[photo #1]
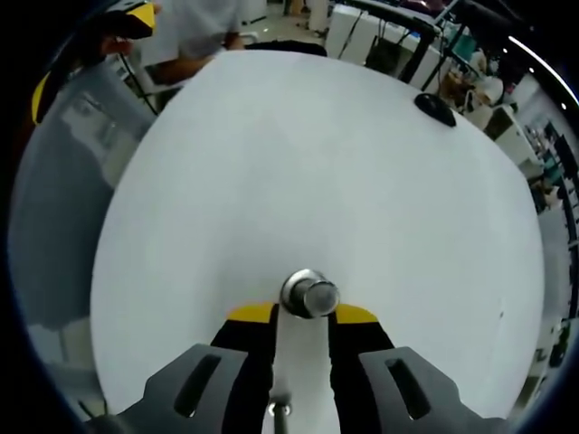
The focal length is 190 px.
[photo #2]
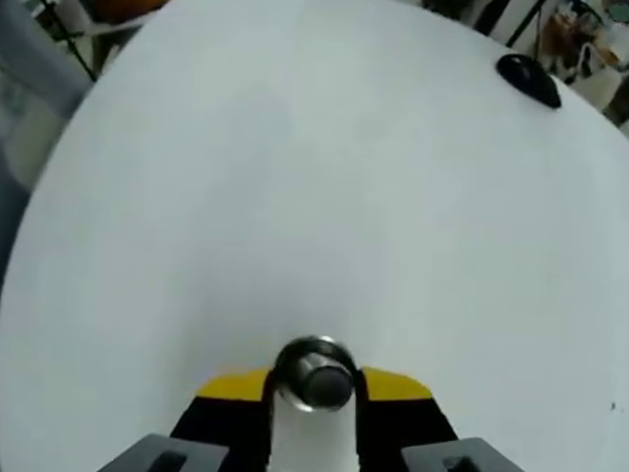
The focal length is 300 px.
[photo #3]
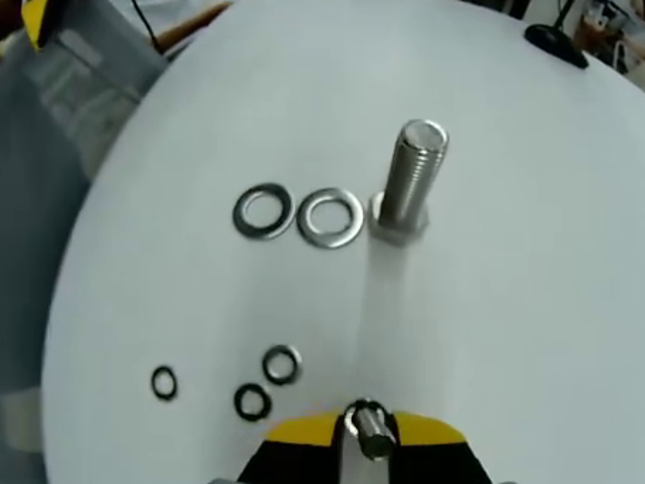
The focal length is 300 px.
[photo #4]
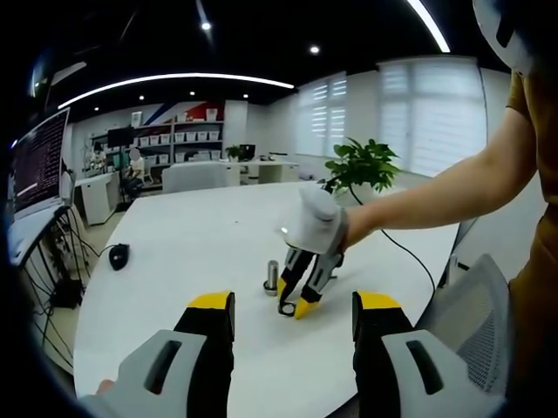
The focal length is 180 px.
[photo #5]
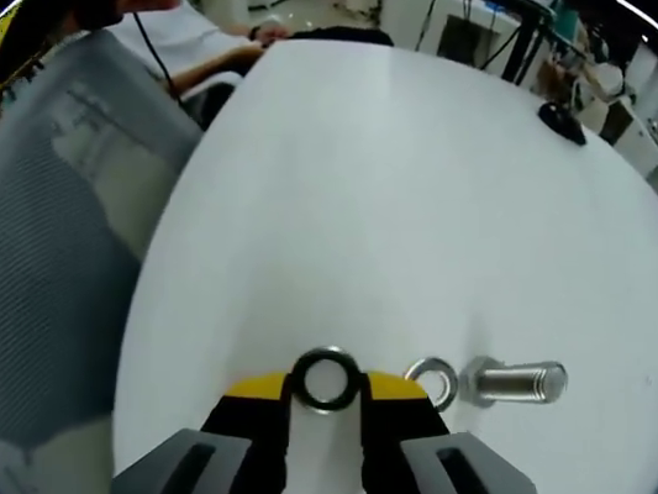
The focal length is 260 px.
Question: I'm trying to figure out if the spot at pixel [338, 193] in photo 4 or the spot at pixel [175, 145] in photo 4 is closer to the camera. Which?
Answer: The spot at pixel [338, 193] in photo 4

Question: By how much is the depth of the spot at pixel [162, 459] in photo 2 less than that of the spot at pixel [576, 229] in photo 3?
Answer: 10.2 centimeters

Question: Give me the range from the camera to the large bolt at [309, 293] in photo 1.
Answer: About 8.1 centimeters

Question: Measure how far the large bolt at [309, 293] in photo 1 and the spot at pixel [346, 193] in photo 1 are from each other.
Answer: About 11.9 centimeters

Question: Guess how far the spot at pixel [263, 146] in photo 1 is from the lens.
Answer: About 18.6 centimeters

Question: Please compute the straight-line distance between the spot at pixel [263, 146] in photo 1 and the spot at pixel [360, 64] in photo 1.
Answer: About 216.4 centimeters

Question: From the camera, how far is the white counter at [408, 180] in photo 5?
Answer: About 18.9 centimeters

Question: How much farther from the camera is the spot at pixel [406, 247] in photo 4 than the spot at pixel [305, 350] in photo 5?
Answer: 36.6 centimeters

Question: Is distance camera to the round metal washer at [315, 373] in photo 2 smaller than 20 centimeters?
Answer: Yes

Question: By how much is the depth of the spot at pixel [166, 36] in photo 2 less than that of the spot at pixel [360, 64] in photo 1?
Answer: 122.5 centimeters

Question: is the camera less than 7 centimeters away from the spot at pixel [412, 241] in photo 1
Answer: No

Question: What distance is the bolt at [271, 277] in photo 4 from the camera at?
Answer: About 30.8 centimeters

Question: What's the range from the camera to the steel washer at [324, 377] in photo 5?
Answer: About 13.0 centimeters

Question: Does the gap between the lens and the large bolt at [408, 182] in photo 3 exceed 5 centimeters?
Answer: Yes

